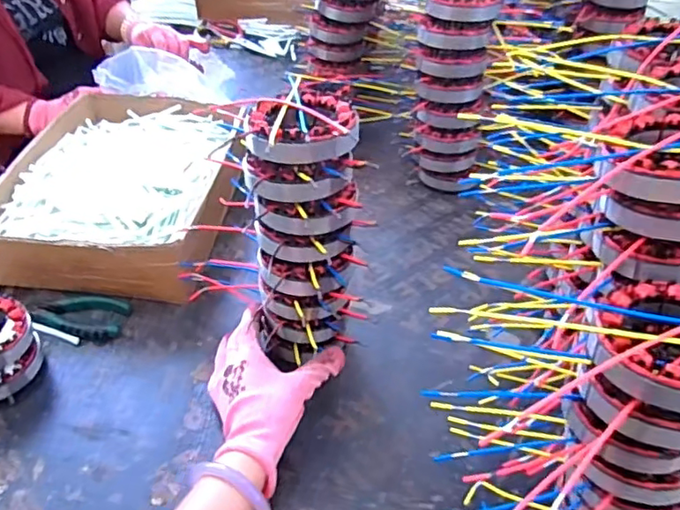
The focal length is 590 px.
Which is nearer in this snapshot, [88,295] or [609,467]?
[609,467]

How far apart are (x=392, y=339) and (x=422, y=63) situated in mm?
353

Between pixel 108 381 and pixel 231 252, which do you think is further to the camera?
pixel 231 252

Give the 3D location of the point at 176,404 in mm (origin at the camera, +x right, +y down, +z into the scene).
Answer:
(-154, 141, 551)

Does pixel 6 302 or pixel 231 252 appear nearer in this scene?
pixel 6 302

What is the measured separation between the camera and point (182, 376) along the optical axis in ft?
1.90

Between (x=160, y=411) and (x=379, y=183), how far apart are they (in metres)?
0.46

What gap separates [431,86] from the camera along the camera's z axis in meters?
0.74

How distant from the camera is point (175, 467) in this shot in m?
0.51

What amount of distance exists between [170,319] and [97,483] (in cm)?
18.9

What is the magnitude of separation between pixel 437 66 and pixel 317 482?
50.4 centimetres

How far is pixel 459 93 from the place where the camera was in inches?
29.13

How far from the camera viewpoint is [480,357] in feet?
1.99

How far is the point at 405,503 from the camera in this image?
49.2cm

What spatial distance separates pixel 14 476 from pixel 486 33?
26.78 inches

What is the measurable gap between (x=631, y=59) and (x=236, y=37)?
0.85m

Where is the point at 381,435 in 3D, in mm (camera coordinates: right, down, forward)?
(37, 164, 538)

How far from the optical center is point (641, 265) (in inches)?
16.02

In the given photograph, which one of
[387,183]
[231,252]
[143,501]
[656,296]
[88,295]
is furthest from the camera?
[387,183]

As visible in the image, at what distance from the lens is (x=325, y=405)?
21.87 inches

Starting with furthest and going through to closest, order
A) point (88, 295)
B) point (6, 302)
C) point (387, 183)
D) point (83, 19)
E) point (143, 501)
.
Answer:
point (83, 19), point (387, 183), point (88, 295), point (6, 302), point (143, 501)

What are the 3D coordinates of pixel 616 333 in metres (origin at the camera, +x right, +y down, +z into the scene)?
(0.160, 0.046, 0.348)

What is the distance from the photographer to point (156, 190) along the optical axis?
26.34 inches
